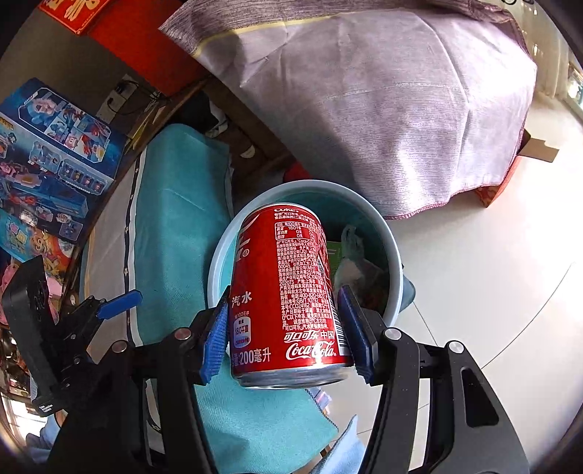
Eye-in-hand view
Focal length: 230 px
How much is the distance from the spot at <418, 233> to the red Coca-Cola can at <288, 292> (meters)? 0.595 m.
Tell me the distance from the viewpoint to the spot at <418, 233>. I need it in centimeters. 56.3 cm.
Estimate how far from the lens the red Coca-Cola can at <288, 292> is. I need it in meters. 0.089 m.
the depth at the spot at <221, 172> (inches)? 20.7 in.
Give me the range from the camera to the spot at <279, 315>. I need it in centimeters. 8.3 cm.
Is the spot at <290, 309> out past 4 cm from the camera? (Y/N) Y.
